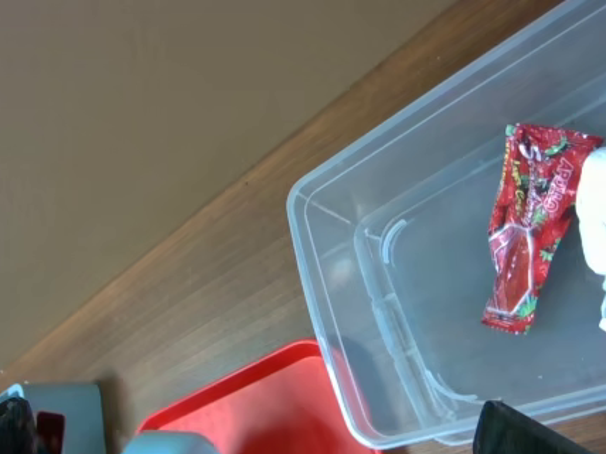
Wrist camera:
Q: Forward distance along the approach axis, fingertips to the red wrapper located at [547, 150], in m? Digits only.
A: 0.226
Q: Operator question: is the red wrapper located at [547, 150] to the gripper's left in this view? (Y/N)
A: N.
